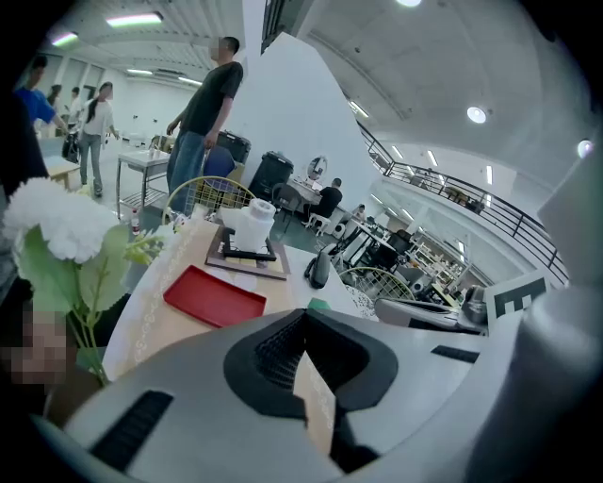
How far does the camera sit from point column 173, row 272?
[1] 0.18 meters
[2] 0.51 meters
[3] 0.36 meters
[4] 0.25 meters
4
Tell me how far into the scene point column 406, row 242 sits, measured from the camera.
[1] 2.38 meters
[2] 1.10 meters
1
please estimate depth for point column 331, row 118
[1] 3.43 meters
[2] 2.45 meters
2
